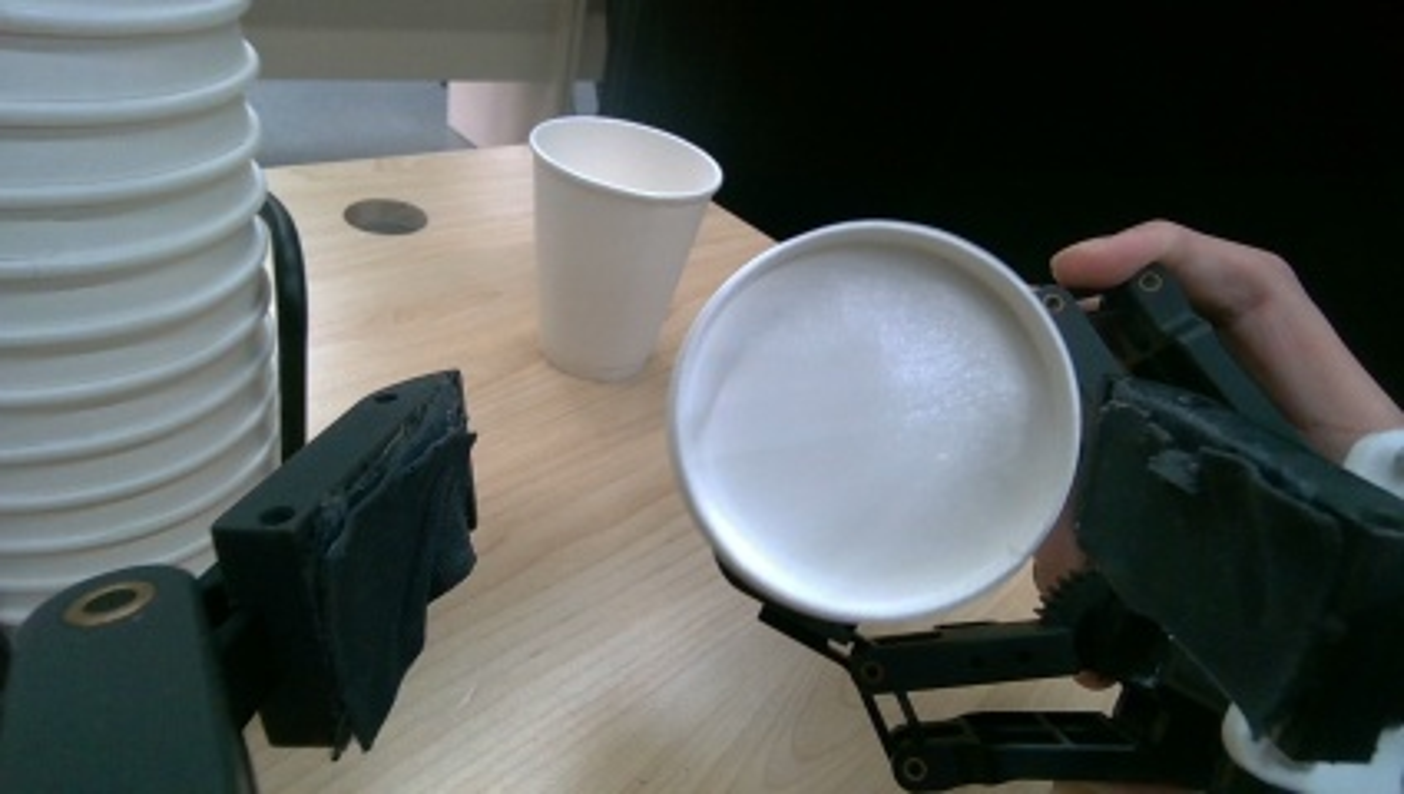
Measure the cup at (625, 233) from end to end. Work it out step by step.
Real size ≈ 12.8 cm
Edges: (625, 124), (625, 378)
Size in the image = 378 - 124 = 254 px
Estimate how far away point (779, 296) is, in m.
0.124
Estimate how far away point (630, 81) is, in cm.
154.9
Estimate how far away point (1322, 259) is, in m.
0.836
